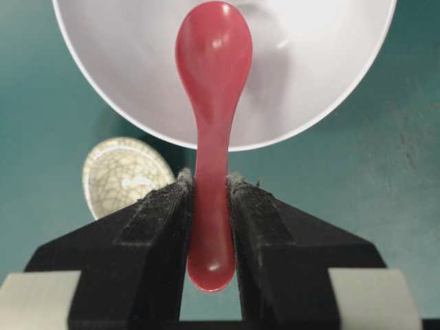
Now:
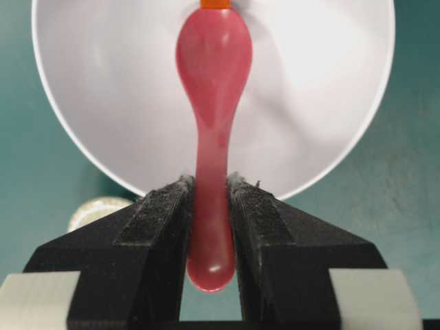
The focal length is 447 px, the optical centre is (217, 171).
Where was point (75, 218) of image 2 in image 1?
[90, 158]
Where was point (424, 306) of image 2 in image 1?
[435, 269]
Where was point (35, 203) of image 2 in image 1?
[56, 145]
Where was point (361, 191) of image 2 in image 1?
[375, 146]
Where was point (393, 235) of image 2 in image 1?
[406, 193]
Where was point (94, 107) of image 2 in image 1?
[110, 40]
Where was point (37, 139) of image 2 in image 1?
[60, 81]
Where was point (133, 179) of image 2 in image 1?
[143, 111]
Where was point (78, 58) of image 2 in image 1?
out of view
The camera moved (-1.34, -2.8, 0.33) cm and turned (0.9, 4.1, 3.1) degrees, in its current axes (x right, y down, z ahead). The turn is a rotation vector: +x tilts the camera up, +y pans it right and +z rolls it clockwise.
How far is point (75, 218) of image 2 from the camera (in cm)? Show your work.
In image 1: (90, 158)
Lens distortion: small
Corrected for the turn = (90, 158) rotated by (-0.9, -4.1, -3.1) degrees = (54, 173)
Disparity in y = 173 − 218 = -45 px
Pixels from centre = 173 − 171 = 2 px
Depth = (focal length × move down − pixels from centre × move ahead) / disparity = (447 × (-2.8) − 2 × 0.33) / (-45) = (-1251.6 − 0.66) / (-45) = -1252.26 / (-45) = 27.8 cm
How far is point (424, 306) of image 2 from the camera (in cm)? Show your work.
In image 1: (435, 269)
Lens distortion: small
Corrected for the turn = (435, 269) rotated by (-0.9, -4.1, -3.1) degrees = (402, 262)
Disparity in y = 262 − 306 = -44 px
Pixels from centre = 262 − 171 = 91 px
Depth = (focal length × move down − pixels from centre × move ahead) / disparity = (447 × (-2.8) − 91 × 0.33) / (-44) = (-1251.6 − 30.03) / (-44) = -1281.63 / (-44) = 29.1 cm
